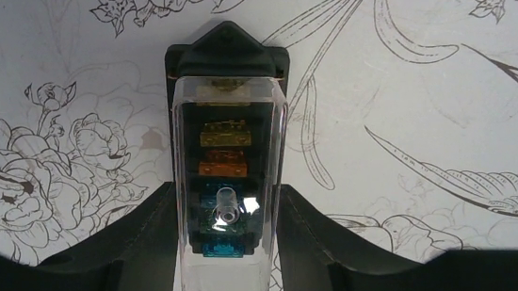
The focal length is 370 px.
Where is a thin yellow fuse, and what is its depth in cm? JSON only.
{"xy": [231, 133], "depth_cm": 13.8}
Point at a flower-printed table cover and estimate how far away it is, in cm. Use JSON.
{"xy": [403, 18], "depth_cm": 15.1}
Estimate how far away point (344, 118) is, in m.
0.176
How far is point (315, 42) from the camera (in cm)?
15.7
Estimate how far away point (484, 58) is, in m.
0.160
